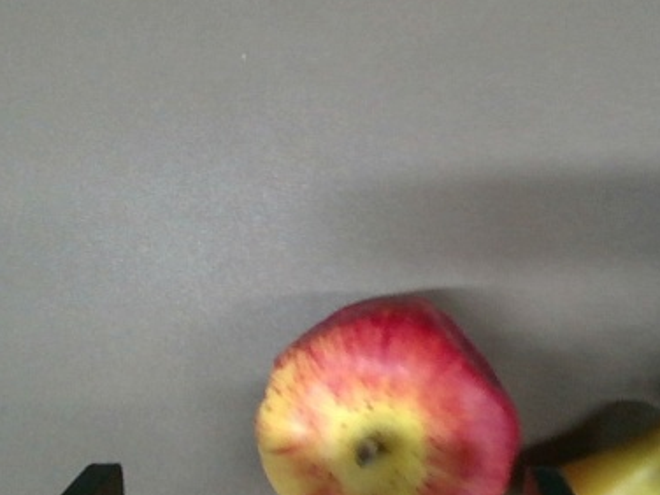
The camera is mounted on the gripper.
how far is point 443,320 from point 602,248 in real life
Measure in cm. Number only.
6
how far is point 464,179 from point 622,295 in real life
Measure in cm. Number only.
6
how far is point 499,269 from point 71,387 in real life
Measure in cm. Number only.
16
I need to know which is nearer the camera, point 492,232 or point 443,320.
point 443,320
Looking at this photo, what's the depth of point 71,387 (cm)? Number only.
25
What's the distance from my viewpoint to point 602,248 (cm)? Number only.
21
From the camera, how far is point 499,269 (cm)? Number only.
22
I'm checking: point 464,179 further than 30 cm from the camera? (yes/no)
no
